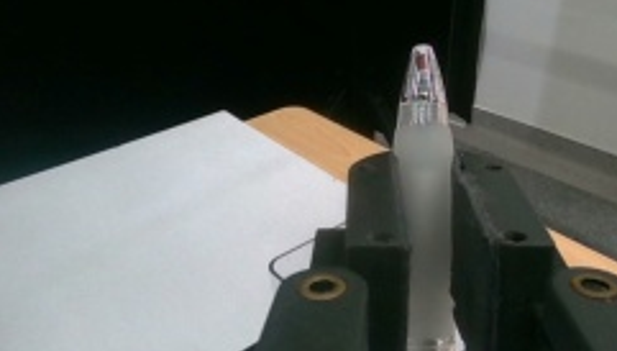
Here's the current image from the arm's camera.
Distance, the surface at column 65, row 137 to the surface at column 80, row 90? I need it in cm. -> roughly 9.8cm
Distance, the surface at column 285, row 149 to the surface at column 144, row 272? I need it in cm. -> roughly 19.8cm
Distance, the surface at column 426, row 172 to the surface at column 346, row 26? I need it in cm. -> roughly 146.8cm
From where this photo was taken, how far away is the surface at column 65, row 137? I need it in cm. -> 116.3cm, roughly.
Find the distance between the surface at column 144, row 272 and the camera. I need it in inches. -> 16.4in.
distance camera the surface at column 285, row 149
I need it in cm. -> It's roughly 56.3cm from the lens.
